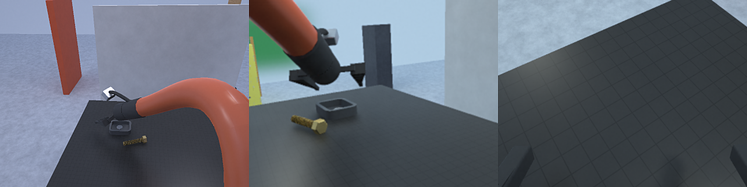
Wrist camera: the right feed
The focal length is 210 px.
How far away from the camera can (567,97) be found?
178mm

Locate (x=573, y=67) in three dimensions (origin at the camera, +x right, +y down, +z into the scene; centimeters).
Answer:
(-4.4, -2.3, 19.4)

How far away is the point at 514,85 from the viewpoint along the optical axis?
18.2 cm

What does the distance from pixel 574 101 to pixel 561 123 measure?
0.068 ft

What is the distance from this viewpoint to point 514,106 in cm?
17.2

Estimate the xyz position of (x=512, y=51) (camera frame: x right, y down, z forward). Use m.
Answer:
(-0.552, -0.210, 1.078)

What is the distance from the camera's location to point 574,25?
118.7cm

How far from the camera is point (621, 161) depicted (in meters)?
0.152

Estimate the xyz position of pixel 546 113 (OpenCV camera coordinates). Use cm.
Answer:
(-6.0, 1.6, 17.0)

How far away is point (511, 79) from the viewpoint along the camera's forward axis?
18.5 centimetres

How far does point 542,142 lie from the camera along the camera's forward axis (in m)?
0.158

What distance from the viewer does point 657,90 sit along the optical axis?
18.4 centimetres

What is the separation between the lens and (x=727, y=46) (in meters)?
0.213
